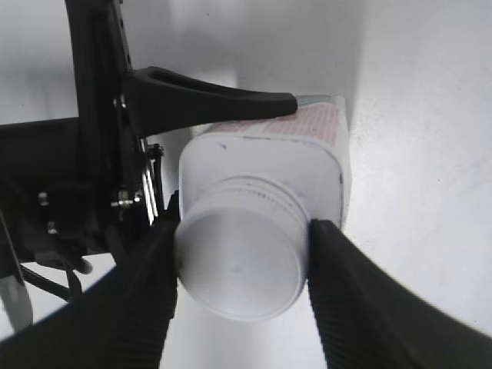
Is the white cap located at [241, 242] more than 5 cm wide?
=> no
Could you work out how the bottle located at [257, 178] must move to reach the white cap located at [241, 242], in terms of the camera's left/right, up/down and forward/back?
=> 0.4 cm to the left, 1.7 cm down and 1.1 cm back
